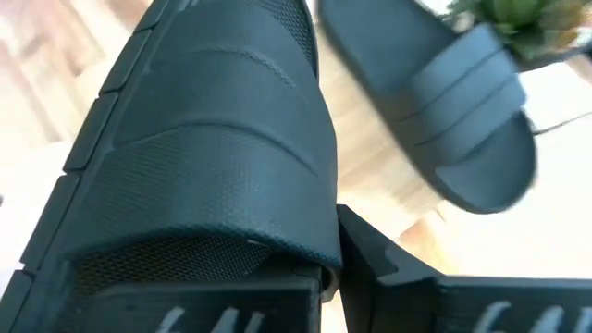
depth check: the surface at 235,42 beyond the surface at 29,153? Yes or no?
no
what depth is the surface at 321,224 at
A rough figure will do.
7 centimeters
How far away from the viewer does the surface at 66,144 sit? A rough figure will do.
32 centimeters
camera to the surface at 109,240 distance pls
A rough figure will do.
6 centimeters
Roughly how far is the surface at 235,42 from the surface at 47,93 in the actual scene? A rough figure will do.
37 centimeters
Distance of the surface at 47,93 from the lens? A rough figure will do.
33 centimeters
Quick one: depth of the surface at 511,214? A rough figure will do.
29 centimeters
